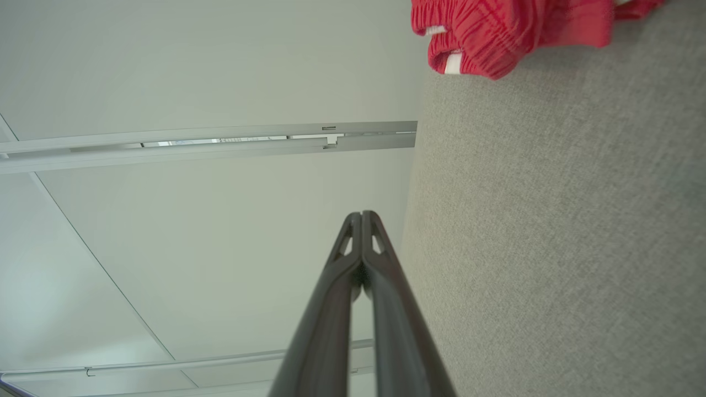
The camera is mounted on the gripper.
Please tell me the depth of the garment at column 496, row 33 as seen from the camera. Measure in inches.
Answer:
Its depth is about 4.5 inches.
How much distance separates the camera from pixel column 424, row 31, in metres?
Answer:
Close to 0.188 metres.
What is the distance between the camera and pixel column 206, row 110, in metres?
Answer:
It's about 0.612 metres away.
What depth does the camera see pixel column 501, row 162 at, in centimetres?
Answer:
19.4 centimetres or so.
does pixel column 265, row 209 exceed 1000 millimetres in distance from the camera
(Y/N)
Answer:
N.
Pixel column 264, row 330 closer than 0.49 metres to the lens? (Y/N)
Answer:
N.
